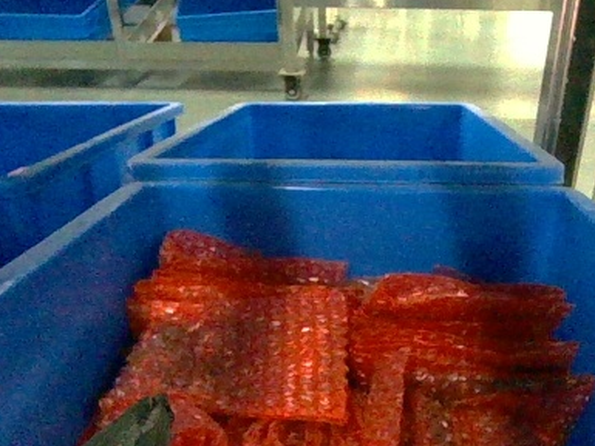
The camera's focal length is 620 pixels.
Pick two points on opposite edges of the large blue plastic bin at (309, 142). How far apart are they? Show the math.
Actual span ~ 35.5 cm
Edge pixels: (163, 142), (532, 144)
Apparent span = sqrt((532 - 163)**2 + (144 - 142)**2) = 369 px
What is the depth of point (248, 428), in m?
0.327
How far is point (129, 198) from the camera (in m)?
0.443
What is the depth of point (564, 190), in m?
0.488
